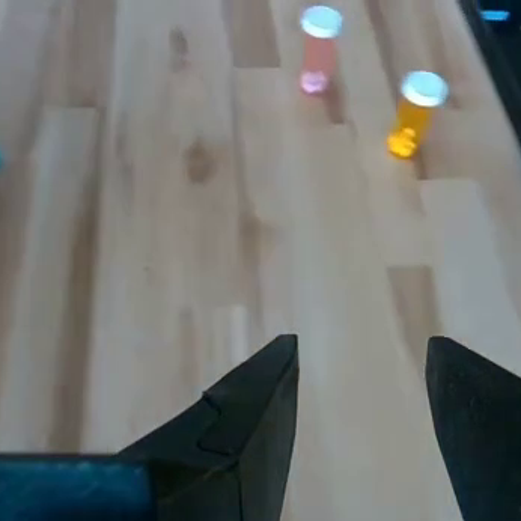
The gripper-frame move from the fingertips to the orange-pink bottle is 2.0cm to the left, 6.9cm up and 31.7cm forward.
